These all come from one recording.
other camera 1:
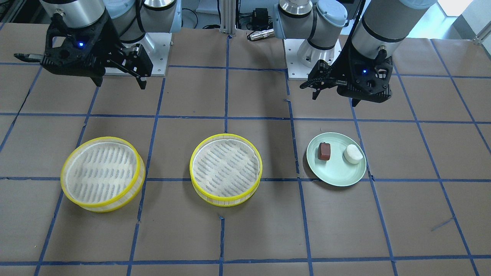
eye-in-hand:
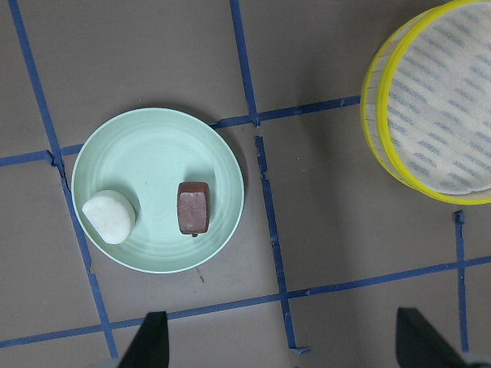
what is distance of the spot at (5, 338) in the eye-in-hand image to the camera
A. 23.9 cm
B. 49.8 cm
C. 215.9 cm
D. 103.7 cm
B
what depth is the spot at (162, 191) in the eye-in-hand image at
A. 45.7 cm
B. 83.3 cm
A
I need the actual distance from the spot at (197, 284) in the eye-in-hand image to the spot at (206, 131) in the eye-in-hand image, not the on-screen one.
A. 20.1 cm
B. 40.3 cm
A
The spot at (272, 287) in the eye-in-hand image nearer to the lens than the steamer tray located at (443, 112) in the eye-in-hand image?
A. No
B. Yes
A
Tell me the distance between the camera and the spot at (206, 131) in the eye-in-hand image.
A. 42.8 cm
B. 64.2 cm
A
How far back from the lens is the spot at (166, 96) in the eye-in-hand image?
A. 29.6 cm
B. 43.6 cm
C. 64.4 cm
B
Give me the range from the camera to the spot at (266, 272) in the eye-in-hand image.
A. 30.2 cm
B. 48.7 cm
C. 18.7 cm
B
